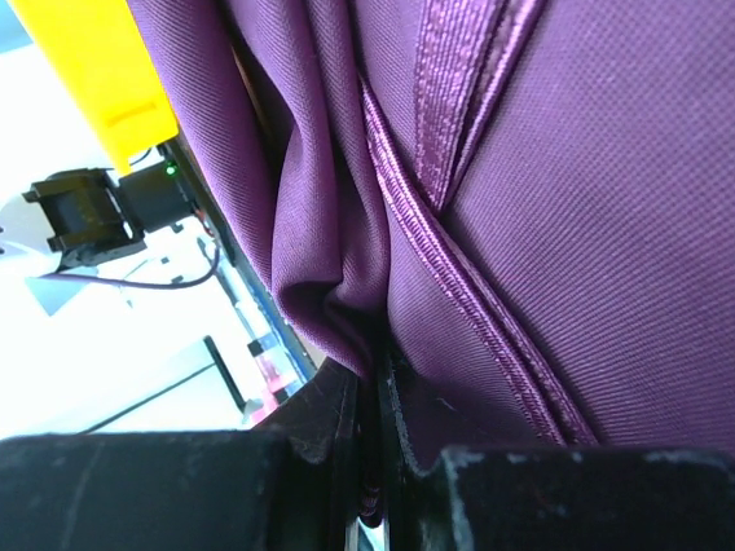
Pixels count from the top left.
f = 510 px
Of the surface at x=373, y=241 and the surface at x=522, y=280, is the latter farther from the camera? No.
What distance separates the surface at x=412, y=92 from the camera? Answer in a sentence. From the lens, the surface at x=412, y=92 is about 71mm away.
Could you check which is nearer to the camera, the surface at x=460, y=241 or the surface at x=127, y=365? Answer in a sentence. In the comparison between the surface at x=460, y=241 and the surface at x=127, y=365, the closer to the camera is the surface at x=460, y=241.
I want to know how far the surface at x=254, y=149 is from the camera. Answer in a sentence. The range from the camera to the surface at x=254, y=149 is 97mm.
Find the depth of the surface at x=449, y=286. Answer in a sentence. Along the camera's viewing axis, the surface at x=449, y=286 is 82mm out.
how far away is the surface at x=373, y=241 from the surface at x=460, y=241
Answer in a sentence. The distance separating the surface at x=460, y=241 and the surface at x=373, y=241 is roughly 21mm.
